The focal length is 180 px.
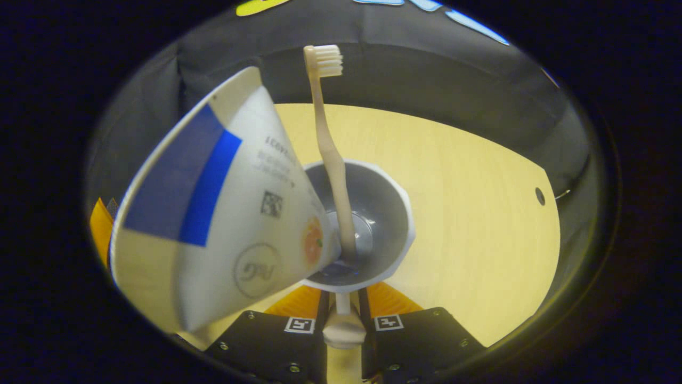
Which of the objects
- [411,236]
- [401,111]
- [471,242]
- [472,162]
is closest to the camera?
[411,236]

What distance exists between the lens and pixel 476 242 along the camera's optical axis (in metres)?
0.186

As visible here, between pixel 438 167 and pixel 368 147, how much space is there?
12.7 centimetres

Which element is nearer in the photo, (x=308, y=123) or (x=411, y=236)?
(x=411, y=236)

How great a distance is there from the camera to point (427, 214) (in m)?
0.216

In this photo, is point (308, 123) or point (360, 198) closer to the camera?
point (360, 198)

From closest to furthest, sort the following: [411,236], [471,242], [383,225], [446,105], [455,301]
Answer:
1. [411,236]
2. [383,225]
3. [455,301]
4. [471,242]
5. [446,105]

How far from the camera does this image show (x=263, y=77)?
1.151 ft

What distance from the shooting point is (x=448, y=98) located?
0.291m

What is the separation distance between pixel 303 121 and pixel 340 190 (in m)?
0.291

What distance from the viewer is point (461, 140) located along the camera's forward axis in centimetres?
28.9

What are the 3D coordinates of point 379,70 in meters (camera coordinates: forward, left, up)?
(0.287, -0.087, 0.334)

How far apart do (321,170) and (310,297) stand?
100 millimetres

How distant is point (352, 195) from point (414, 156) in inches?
7.43

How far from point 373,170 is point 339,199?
0.030 metres

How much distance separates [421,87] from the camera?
0.968ft

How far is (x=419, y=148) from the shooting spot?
0.276 m

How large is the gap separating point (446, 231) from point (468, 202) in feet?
0.245

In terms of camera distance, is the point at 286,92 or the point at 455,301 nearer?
the point at 455,301

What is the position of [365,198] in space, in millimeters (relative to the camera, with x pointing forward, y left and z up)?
(135, -19, -2)

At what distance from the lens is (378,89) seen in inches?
13.40

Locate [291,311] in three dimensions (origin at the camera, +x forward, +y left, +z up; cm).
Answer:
(7.7, 3.1, -7.8)

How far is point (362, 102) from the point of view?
39.2cm
